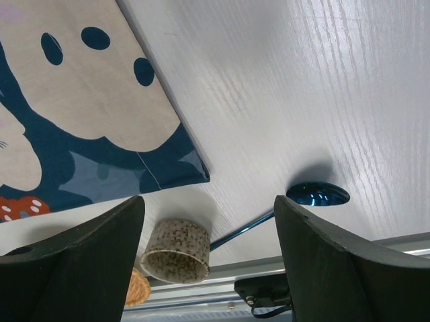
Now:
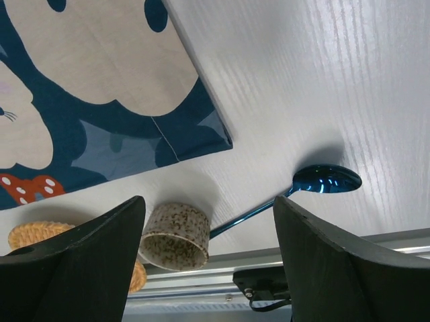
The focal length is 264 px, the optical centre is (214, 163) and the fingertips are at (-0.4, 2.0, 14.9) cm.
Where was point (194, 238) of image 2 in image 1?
[195, 253]
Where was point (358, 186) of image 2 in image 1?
[346, 200]
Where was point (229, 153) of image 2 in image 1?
[224, 173]
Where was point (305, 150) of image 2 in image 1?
[296, 168]
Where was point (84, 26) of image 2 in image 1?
[78, 77]
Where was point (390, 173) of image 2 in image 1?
[377, 185]
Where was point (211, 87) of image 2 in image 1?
[192, 131]
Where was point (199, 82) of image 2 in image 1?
[181, 127]
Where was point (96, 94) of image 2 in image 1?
[86, 131]
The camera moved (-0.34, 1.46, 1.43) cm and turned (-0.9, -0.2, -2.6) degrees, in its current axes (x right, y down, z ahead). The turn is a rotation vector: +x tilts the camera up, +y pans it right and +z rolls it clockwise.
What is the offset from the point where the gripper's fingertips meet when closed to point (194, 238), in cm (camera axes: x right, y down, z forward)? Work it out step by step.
Match in image 1: (195, 253)
Lens distortion: small, but the point shifts too little to triangulate reliably
Estimated depth: about 24.0 cm
Right of the camera = (x - centre x) * depth / focal length = (194 - 214) * 24.0 / 264 = -1.8 cm
Down from the camera = (y - centre y) * depth / focal length = (238 - 163) * 24.0 / 264 = 6.8 cm
From the fingertips = (right, down, depth) - fingertips = (-1.8, 6.8, 24.0) - (-0.4, 2.0, 14.9) = (-1.4, 4.8, 9.1) cm
Would closing now pinch that exact spot? no
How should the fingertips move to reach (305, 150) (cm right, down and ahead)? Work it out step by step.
Match in image 1: (296, 168)
Lens distortion: small
Without the rotation = (296, 168) rotated by (0.9, 0.2, 2.6) degrees = (297, 168)
Parallax in y = 168 - 150 = 18 px
Pixels from centre = 168 - 163 = 5 px
Depth = (focal length * move down - pixels from centre * move ahead) / parallax = (264 * 1.46 - 5 * 1.43) / 18 = (385.44 - 7.15) / 18 = 378.29 / 18 = 21.0 cm
Right of the camera = (x - centre x) * depth / focal length = (305 - 214) * 21.0 / 264 = 7.2 cm
Down from the camera = (y - centre y) * depth / focal length = (150 - 163) * 21.0 / 264 = -1.0 cm
From the fingertips = (right, down, depth) - fingertips = (7.2, -1.0, 21.0) - (-0.4, 2.0, 14.9) = (7.6, -3.0, 6.1) cm
Would closing now pinch that exact spot? no
